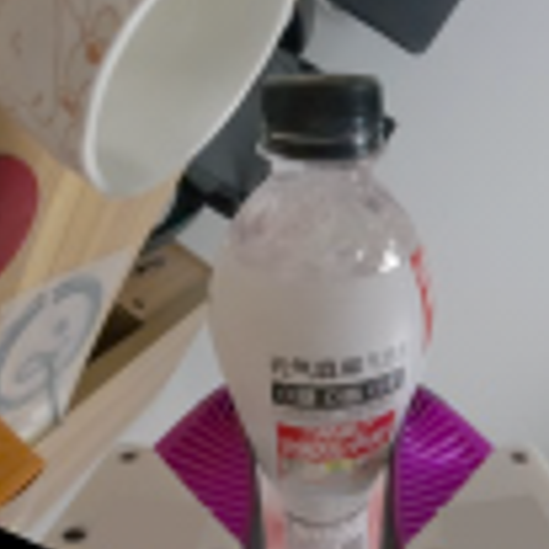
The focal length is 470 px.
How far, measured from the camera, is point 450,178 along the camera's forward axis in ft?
4.640

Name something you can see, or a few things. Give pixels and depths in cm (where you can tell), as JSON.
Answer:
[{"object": "clear plastic bottle", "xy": [322, 301]}, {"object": "speckled cream cup", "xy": [114, 18], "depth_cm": 7.5}]

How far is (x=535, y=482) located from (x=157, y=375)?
113.4 cm

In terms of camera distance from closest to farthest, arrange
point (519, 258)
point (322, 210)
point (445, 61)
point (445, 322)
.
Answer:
point (322, 210), point (445, 61), point (519, 258), point (445, 322)

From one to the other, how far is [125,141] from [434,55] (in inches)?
57.06

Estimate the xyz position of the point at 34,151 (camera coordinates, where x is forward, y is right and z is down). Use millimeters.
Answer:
(205, -122, -56)

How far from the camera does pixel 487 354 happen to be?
5.109 feet

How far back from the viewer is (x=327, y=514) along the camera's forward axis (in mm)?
134

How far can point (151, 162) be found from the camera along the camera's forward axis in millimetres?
142

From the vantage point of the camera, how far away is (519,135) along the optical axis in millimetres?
1324

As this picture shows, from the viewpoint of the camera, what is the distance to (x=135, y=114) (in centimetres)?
15.0

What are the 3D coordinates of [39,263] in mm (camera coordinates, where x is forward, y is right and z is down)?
(281, -156, -2)

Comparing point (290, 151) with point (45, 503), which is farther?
point (45, 503)

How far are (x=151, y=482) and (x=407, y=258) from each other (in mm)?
76

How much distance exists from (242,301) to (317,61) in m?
1.474

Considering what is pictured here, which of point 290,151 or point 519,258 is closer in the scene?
point 290,151

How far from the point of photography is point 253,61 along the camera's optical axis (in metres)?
0.153

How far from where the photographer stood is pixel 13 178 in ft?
0.653
